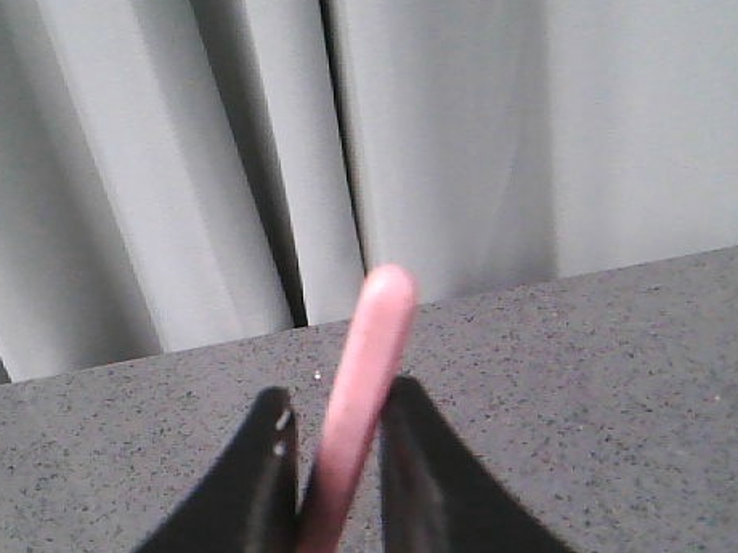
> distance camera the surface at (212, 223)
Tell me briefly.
Looks like 45cm.
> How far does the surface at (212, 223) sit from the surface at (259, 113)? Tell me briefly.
About 7cm.
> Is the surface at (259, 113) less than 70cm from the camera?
yes
